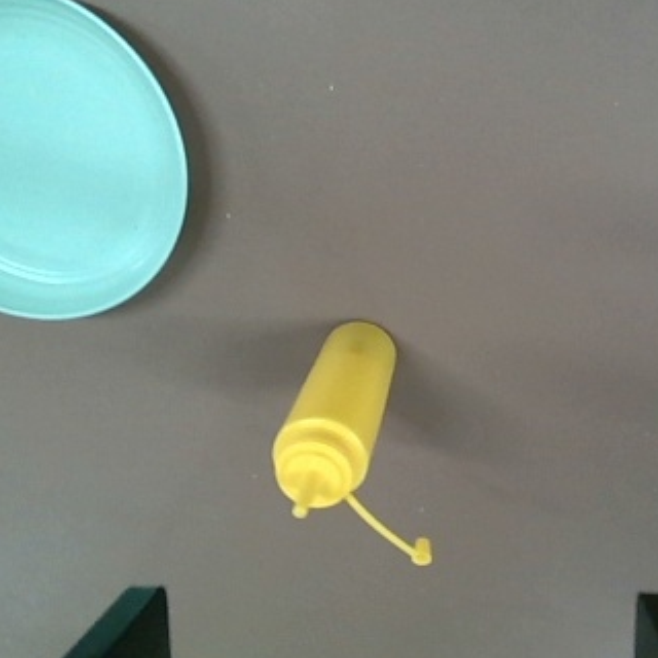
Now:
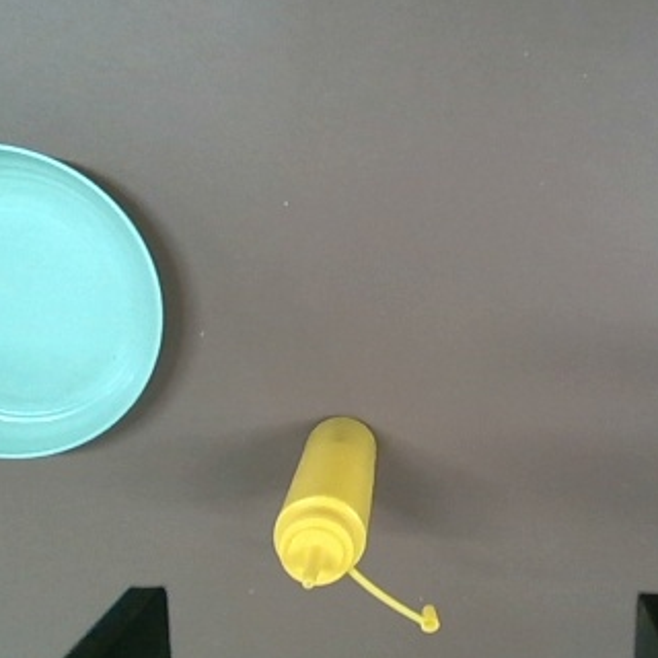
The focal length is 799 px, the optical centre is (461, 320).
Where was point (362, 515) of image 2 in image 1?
[367, 438]
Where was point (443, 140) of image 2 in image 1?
[513, 39]
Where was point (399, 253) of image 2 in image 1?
[448, 159]
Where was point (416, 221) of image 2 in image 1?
[471, 125]
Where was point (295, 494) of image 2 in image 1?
[300, 409]
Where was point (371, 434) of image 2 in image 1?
[391, 345]
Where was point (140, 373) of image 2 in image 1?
[160, 249]
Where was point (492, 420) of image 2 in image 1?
[521, 348]
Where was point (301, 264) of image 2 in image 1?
[340, 155]
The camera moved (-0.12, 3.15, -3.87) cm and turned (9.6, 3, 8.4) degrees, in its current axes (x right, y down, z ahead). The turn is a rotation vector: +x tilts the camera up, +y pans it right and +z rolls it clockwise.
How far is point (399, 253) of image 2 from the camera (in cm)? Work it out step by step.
Same point in image 1: (448, 159)
Lens distortion: small
With the camera's turn undone = (448, 159) rotated by (-9.6, -3, -8.4) degrees = (393, 301)
Parallax in y = 301 − 253 = 48 px
Pixels from centre = 301 − 320 = -19 px
Depth = (focal length × move down − pixels from centre × move ahead) / parallax = (799 × 3.15 − (-19) × (-3.87)) / 48 = (2516.85 − 73.53) / 48 = 2443.32 / 48 = 50.9 cm
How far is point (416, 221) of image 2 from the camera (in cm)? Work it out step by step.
Same point in image 1: (471, 125)
Lens distortion: small
With the camera's turn undone = (471, 125) rotated by (-9.6, -3, -8.4) degrees = (411, 266)
Parallax in y = 266 − 221 = 45 px
Pixels from centre = 266 − 320 = -54 px
Depth = (focal length × move down − pixels from centre × move ahead) / parallax = (799 × 3.15 − (-54) × (-3.87)) / 45 = (2516.85 − 208.98) / 45 = 2307.87 / 45 = 51.3 cm
